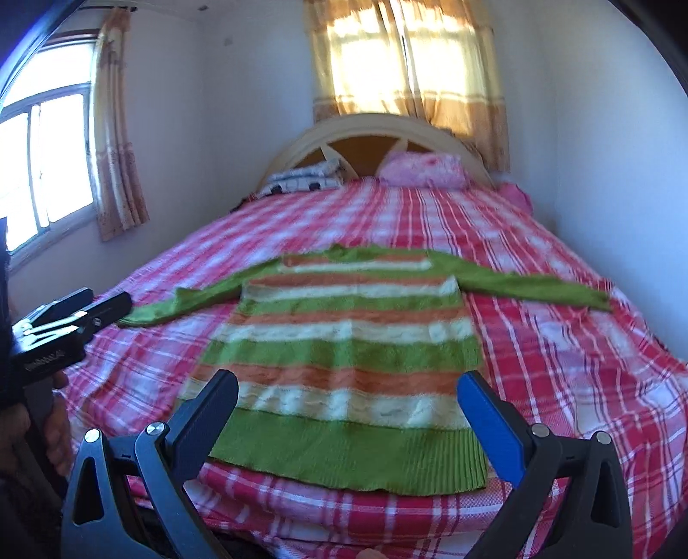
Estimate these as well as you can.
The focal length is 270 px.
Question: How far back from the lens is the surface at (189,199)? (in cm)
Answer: 184.0 cm

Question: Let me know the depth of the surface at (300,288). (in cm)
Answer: 50.8 cm

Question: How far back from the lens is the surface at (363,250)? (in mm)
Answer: 637 mm

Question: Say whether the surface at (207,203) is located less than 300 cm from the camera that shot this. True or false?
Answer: true

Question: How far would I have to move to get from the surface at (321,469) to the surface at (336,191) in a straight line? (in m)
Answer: 1.533 m

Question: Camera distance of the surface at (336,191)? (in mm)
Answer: 1525 mm

